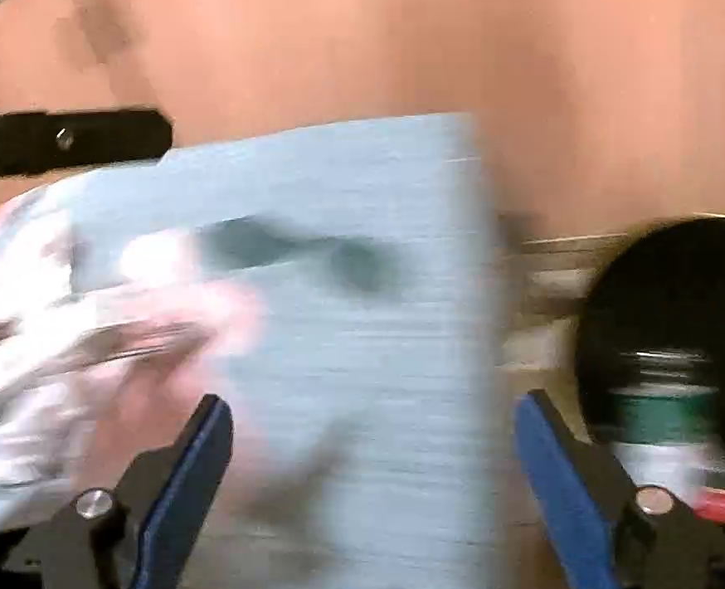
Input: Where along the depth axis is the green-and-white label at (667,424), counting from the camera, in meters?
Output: 0.336 meters
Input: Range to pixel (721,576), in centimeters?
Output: 5.8 centimeters
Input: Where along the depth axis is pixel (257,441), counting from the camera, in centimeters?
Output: 23.6 centimeters
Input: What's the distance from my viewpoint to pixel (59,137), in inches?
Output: 6.0 inches
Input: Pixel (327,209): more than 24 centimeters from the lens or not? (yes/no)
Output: yes
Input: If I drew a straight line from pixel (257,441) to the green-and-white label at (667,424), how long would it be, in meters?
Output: 0.304 meters
